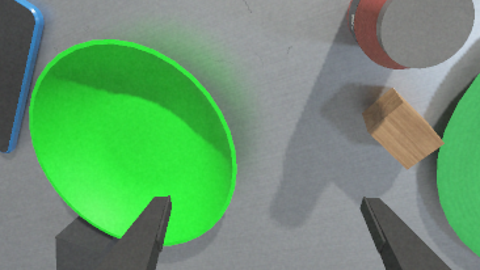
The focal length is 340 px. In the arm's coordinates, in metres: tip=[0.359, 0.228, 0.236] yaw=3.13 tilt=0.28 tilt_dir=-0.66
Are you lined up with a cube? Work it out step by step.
Cube: at (81, 248)
Spot straight below the gripper: (295, 99)
Gap right in the image ~ -0.176 m
Gap up in the image ~ -0.136 m
Image right, in the arm's axes = (cos(yaw), sin(yaw)) = (cos(3.13), sin(3.13)) = (-1.000, 0.012)
Image up, in the arm's axes = (-sin(yaw), cos(yaw)) = (-0.012, -1.000)
Move = gap right * image right + gap up * image up = -0.176 * (-1.000, 0.012) + (-0.136) * (-0.012, -1.000) = (0.178, 0.134) m
Goal = tip + move = (0.359, 0.228) + (0.178, 0.134) = (0.537, 0.362) m
Distance to move = sqrt(0.178**2 + 0.134**2) = 0.223 m
Lined up (within 0.02 m)? 0.223 >= 0.02, so no
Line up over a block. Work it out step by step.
Block: at (400, 129)
Spot straight below the gripper: (295, 99)
Gap right in the image ~ 0.065 m
Gap up in the image ~ -0.004 m
Image right, in the arm's axes = (cos(yaw), sin(yaw)) = (cos(3.13), sin(3.13)) = (-1.000, 0.012)
Image up, in the arm's axes = (-sin(yaw), cos(yaw)) = (-0.012, -1.000)
Move = gap right * image right + gap up * image up = 0.065 * (-1.000, 0.012) + (-0.004) * (-0.012, -1.000) = (-0.065, 0.005) m
Goal = tip + move = (0.359, 0.228) + (-0.065, 0.005) = (0.294, 0.233) m
Distance to move = sqrt((-0.065)**2 + 0.005**2) = 0.065 m
Lined up to begin with (within 0.02 m)? 0.065 >= 0.02, so no
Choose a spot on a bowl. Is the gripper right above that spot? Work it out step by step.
Bowl: at (131, 138)
Spot straight below the gripper: (295, 99)
Gap right in the image ~ -0.136 m
Gap up in the image ~ -0.042 m
Image right, in the arm's axes = (cos(yaw), sin(yaw)) = (cos(3.13), sin(3.13)) = (-1.000, 0.012)
Image up, in the arm's axes = (-sin(yaw), cos(yaw)) = (-0.012, -1.000)
Move = gap right * image right + gap up * image up = -0.136 * (-1.000, 0.012) + (-0.042) * (-0.012, -1.000) = (0.137, 0.040) m
Goal = tip + move = (0.359, 0.228) + (0.137, 0.040) = (0.496, 0.268) m
Distance to move = sqrt(0.137**2 + 0.040**2) = 0.143 m
Lined up (within 0.02 m)? 0.143 >= 0.02, so no
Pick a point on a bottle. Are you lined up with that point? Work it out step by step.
Bottle: at (411, 17)
Spot straight below the gripper: (295, 99)
Gap right in the image ~ 0.043 m
Gap up in the image ~ 0.061 m
Image right, in the arm's axes = (cos(yaw), sin(yaw)) = (cos(3.13), sin(3.13)) = (-1.000, 0.012)
Image up, in the arm's axes = (-sin(yaw), cos(yaw)) = (-0.012, -1.000)
Move = gap right * image right + gap up * image up = 0.043 * (-1.000, 0.012) + 0.061 * (-0.012, -1.000) = (-0.044, -0.060) m
Goal = tip + move = (0.359, 0.228) + (-0.044, -0.060) = (0.315, 0.168) m
Distance to move = sqrt((-0.044)**2 + (-0.060)**2) = 0.074 m
Lined up (within 0.02 m)? 0.074 >= 0.02, so no
